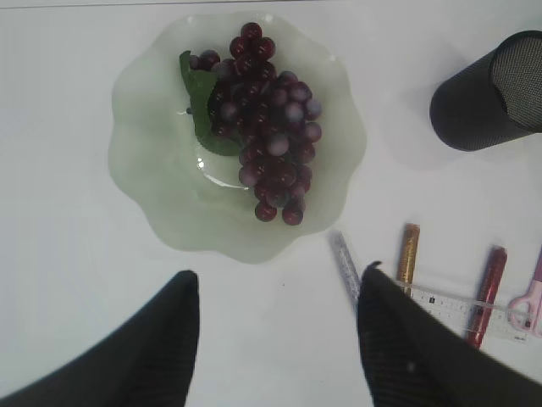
Let me know how far beyond the point at column 279, row 131 the point at column 478, row 194 sits along the viewing direction.
a. 251 millimeters b. 89 millimeters c. 150 millimeters
b
How far from the camera would you say the plate at pixel column 152, row 196 is?
a. 608 millimeters b. 355 millimeters
b
Tell me how far into the scene the point at column 76, row 192 sits, measured from the camera.
a. 799 millimeters b. 392 millimeters c. 1626 millimeters d. 3310 millimeters
b
distance from camera to the point at column 53, row 79?
a. 399 millimeters b. 165 millimeters c. 256 millimeters
a
Depth of the point at column 446, row 47 from the viewer?
a. 621 millimeters b. 435 millimeters
b
Estimate how far from the lens the point at column 33, row 26 is.
a. 402 millimeters b. 249 millimeters
a
Give the depth of the point at column 65, row 222 relative to the camera.
a. 389 millimeters b. 215 millimeters c. 119 millimeters
a
How far would I have to move to get from the point at column 53, row 79 to the point at column 446, row 47 in a straight line?
a. 191 millimeters b. 392 millimeters c. 805 millimeters
b
